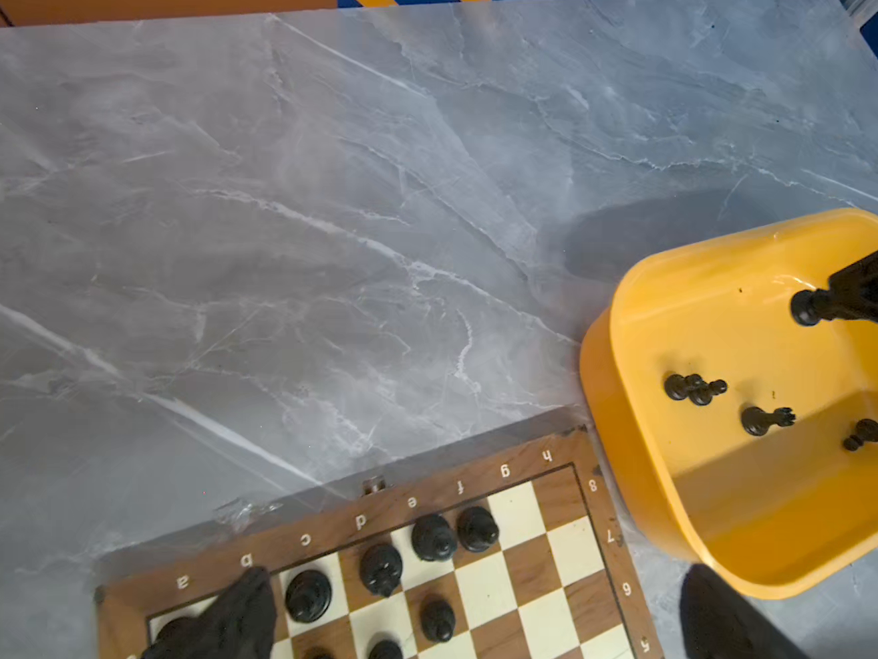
The black pawn at column 431, row 534 is fixed in place; which horizontal direction should the yellow tray at column 778, row 506 be shifted to reach it?

left

Would the gripper fingertips overshoot the yellow tray at column 778, row 506 given a forward move of 20cm?

yes

Say the robot moves its gripper 4cm forward in the direction it's pointing. Would the fingertips end up past where they'd be level with the black pawn at column 431, row 534?

no

